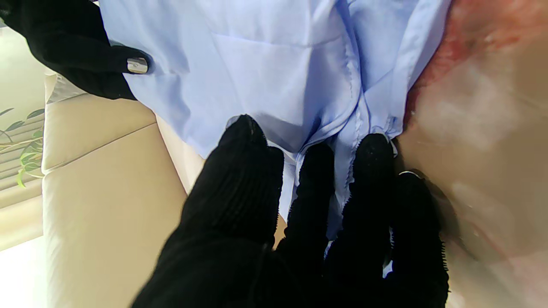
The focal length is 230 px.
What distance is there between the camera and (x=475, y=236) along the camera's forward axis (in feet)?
0.321

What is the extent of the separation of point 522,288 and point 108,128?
65.7 cm

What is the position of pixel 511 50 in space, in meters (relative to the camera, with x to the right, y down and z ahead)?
(0.068, -0.031, 0.066)

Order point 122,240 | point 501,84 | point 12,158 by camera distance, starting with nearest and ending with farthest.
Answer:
point 501,84, point 122,240, point 12,158

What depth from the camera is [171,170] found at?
0.467 metres

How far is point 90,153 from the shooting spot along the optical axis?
0.479 m

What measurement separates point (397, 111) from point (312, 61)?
4.4cm

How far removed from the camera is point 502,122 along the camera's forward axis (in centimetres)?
7.5

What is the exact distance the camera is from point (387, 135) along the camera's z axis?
4.43 inches

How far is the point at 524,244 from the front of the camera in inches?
3.19

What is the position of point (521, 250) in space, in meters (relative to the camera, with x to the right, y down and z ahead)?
(0.089, 0.034, 0.083)

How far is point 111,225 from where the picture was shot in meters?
0.388

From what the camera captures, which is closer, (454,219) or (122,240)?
(454,219)

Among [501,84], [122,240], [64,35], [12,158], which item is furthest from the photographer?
[12,158]

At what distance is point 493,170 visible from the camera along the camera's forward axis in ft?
0.270

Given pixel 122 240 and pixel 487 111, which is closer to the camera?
pixel 487 111

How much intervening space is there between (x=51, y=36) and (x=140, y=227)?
11.87 inches

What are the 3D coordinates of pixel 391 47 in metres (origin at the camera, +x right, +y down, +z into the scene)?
(0.047, -0.045, 0.096)

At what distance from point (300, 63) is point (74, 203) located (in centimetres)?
49.1

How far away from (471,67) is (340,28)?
5.0 centimetres

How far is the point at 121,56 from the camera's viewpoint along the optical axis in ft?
0.627

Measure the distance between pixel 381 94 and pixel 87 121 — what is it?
2.120 ft

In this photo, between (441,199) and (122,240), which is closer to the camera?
(441,199)
